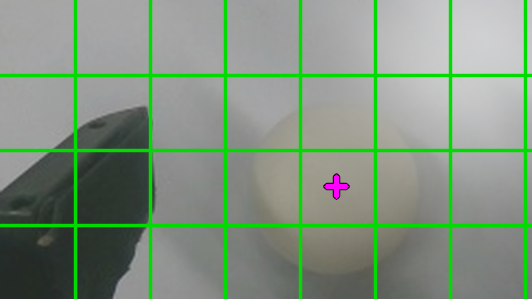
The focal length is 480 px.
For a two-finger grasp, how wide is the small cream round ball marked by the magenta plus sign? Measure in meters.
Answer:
0.038 m
